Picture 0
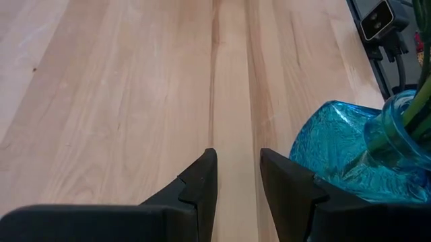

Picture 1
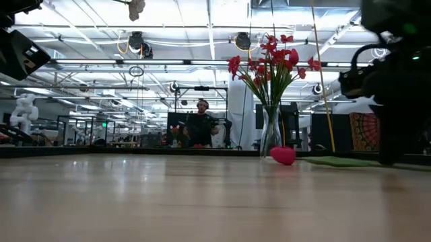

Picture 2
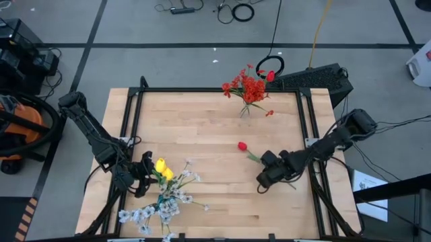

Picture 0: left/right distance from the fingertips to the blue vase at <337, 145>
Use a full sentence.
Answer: The TCP must translate sideways to align with the blue vase at <337, 145>, by 6.8 centimetres right.
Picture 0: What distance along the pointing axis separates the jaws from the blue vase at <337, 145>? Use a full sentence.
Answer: Depth-wise, along the approach, the blue vase at <337, 145> lies in front of the fingers by 3.2 centimetres.
